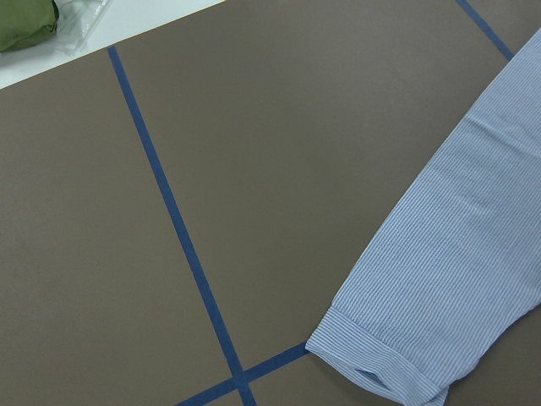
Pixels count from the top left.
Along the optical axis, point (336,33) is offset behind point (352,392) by 12.9 cm.
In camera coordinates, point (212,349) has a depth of 34.3 cm.
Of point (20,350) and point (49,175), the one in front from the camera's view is point (20,350).
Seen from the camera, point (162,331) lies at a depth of 35.0 cm.
